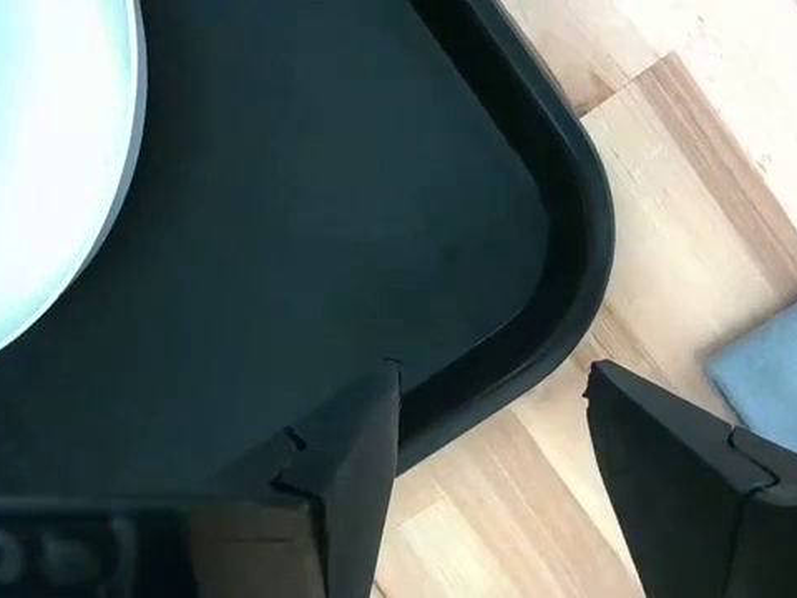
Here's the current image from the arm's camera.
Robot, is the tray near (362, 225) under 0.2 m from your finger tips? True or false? true
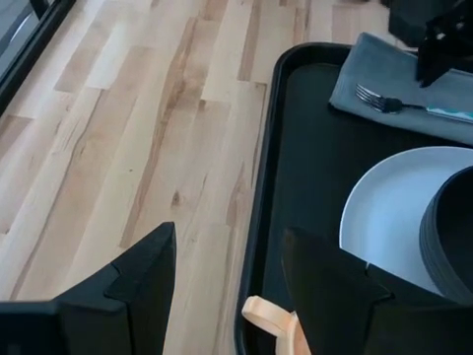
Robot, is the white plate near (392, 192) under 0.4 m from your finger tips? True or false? true
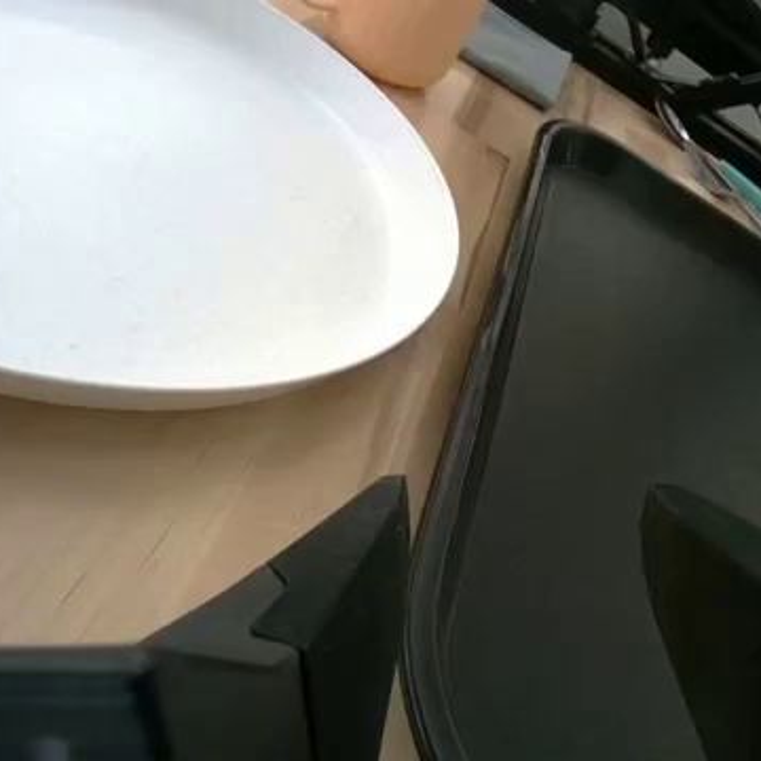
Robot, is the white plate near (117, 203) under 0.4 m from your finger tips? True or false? true
